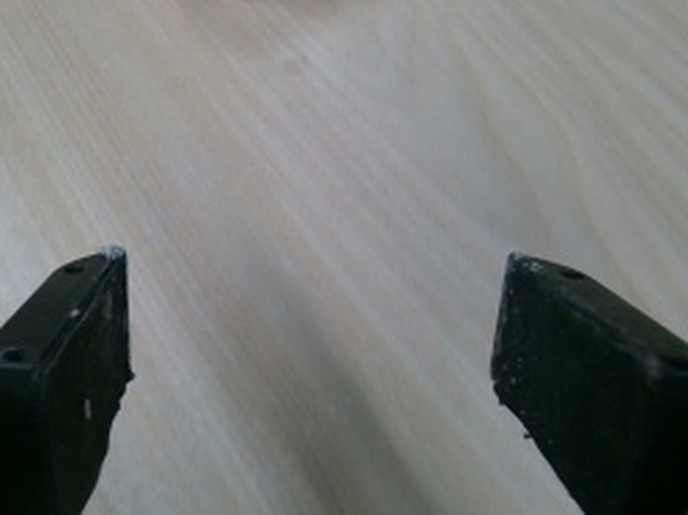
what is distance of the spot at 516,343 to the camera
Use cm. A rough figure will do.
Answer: The range from the camera to the spot at 516,343 is 10 cm.
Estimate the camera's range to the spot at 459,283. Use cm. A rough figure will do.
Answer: From the lens, the spot at 459,283 is about 17 cm away.
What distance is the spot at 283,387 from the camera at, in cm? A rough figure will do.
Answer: The distance from the camera to the spot at 283,387 is 16 cm.
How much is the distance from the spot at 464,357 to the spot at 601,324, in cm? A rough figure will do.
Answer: distance from the spot at 464,357 to the spot at 601,324 is roughly 8 cm
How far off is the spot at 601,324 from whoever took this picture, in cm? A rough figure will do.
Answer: From where the picture was taken, the spot at 601,324 is about 8 cm away.
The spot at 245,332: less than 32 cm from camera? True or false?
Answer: True
